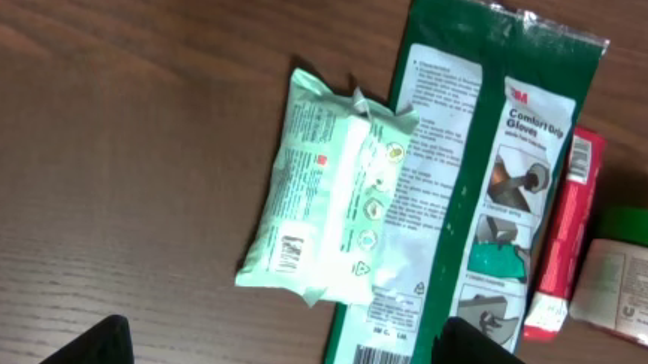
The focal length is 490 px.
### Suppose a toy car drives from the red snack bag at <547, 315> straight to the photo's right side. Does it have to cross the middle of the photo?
no

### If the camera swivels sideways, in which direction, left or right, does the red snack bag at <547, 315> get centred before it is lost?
right

